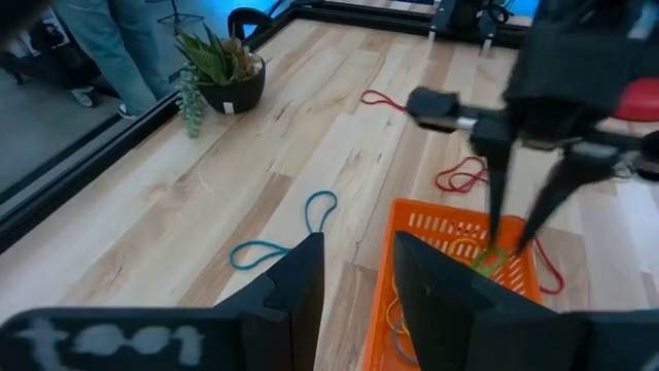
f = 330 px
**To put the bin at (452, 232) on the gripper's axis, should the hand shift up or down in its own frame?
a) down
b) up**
a)

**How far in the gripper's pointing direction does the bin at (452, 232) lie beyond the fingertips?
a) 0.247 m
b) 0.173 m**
b)

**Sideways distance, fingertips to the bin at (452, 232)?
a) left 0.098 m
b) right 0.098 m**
b)

